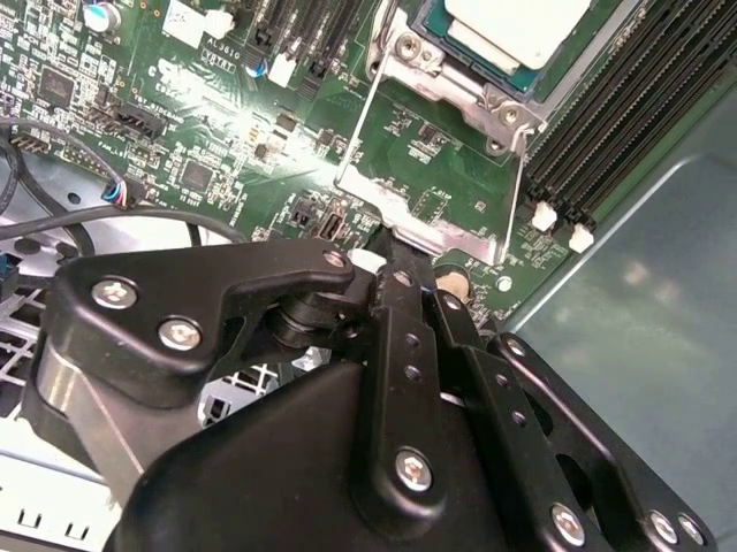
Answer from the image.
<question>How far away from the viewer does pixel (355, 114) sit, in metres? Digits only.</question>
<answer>0.177</answer>
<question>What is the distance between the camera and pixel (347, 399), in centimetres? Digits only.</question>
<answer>7.9</answer>
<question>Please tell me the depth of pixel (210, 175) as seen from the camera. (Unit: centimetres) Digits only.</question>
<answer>19.1</answer>
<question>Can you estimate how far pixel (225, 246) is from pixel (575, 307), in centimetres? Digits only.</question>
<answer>16.1</answer>
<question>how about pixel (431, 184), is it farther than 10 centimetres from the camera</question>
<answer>Yep</answer>
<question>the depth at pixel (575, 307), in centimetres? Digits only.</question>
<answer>19.9</answer>
